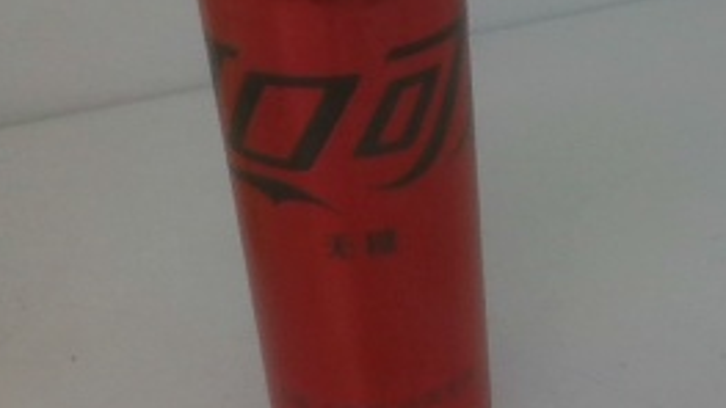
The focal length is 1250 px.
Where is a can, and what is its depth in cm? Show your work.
Location: (340, 166)
Edge pixels: (233, 179), (472, 160)
Apparent span = √((472 - 233)² + (179 - 160)²) = 240 px
Real span ≈ 5.2 cm
Depth = focal length × real span / apparent span = 1250 × 5.2 / 240 = 27.1 cm
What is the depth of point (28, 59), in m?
0.509
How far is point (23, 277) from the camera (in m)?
0.410
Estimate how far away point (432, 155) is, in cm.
26.8
